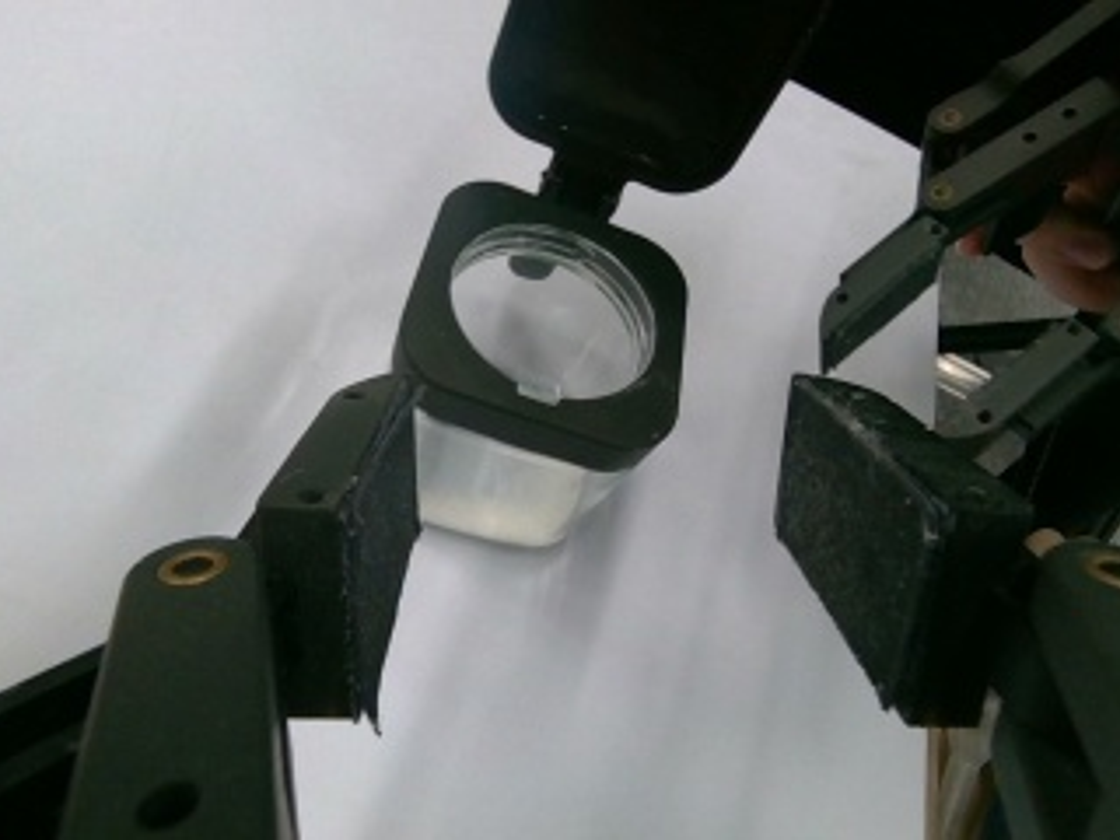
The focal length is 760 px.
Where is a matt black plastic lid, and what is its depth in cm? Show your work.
Position in the image: (635, 82)
Endpoints: (495, 96), (775, 96)
Span in the image = 775 − 495 = 280 px
Real span ≈ 7.4 cm
Distance from the camera = focal length × real span / span in the image = 760 × 7.4 / 280 = 20.1 cm
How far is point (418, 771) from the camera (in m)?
0.213
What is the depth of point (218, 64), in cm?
31.3
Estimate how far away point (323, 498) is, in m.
0.075
